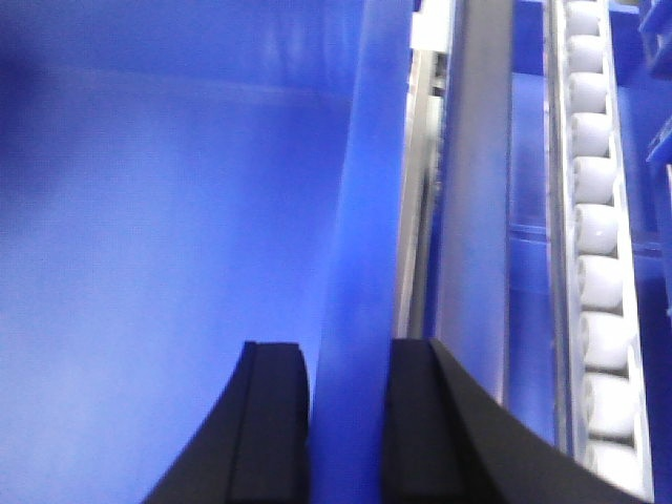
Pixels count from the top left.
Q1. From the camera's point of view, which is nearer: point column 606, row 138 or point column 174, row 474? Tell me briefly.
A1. That would be point column 174, row 474.

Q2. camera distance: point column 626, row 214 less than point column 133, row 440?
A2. No

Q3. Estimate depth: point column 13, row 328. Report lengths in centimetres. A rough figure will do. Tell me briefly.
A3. It's roughly 28 centimeters from the lens.

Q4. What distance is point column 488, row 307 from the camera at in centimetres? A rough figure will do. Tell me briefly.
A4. I'd estimate 26 centimeters.

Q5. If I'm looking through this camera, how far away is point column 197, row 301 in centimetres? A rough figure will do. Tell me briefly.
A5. Looks like 28 centimeters.

